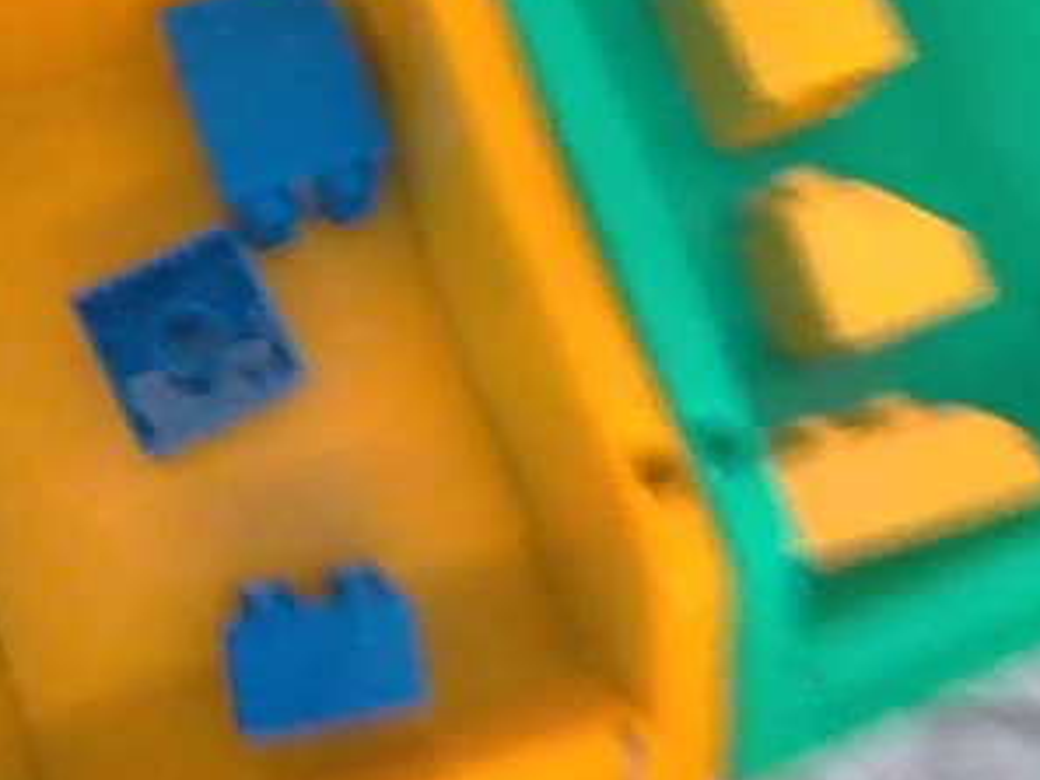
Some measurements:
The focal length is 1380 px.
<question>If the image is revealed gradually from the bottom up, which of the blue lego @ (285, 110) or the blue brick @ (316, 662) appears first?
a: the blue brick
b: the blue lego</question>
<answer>a</answer>
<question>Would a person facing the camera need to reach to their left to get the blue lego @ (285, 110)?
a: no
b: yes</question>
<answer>a</answer>
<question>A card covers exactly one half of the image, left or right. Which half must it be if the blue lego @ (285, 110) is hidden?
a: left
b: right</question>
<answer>a</answer>
